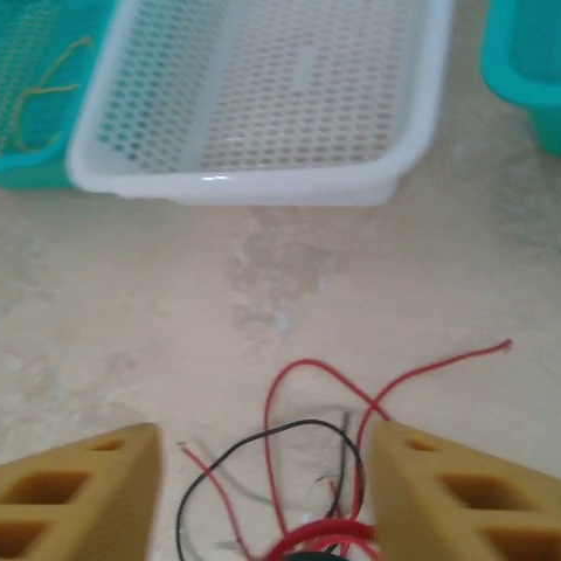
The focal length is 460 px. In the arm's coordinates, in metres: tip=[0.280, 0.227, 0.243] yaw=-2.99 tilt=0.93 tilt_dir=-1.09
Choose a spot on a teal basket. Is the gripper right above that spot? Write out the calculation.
Teal basket: pixel (558, 55)
Spot straight below the gripper: (414, 461)
Gap right in the picture ≈ 0.132 m
Gap up in the picture ≈ 0.265 m
Picture right, in the arm's axes = (cos(yaw), sin(yaw)) = (cos(-2.99), sin(-2.99)) = (-0.989, -0.151)
Picture up, in the arm's axes = (-sin(yaw), cos(yaw)) = (0.151, -0.989)
Move = gap right × picture right + gap up × picture up = 0.132 × (-0.989, -0.151) + 0.265 × (0.151, -0.989) = (-0.091, -0.282) m
Goal = tip + move = (0.280, 0.227) + (-0.091, -0.282) = (0.189, -0.055) m
Length of the move = √((-0.091)² + (-0.282)²) = 0.296 m
Lined up (within 0.02 m)? 0.296 ≥ 0.02, so no
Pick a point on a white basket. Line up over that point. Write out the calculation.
White basket: pixel (222, 102)
Spot straight below the gripper: (414, 461)
Gap right in the picture ≈ -0.137 m
Gap up in the picture ≈ 0.319 m
Picture right, in the arm's axes = (cos(yaw), sin(yaw)) = (cos(-2.99), sin(-2.99)) = (-0.989, -0.151)
Picture up, in the arm's axes = (-sin(yaw), cos(yaw)) = (0.151, -0.989)
Move = gap right × picture right + gap up × picture up = -0.137 × (-0.989, -0.151) + 0.319 × (0.151, -0.989) = (0.184, -0.295) m
Goal = tip + move = (0.280, 0.227) + (0.184, -0.295) = (0.464, -0.068) m
Length of the move = √(0.184² + (-0.295)²) = 0.348 m
Lined up already (within 0.02 m)? 0.348 ≥ 0.02, so no
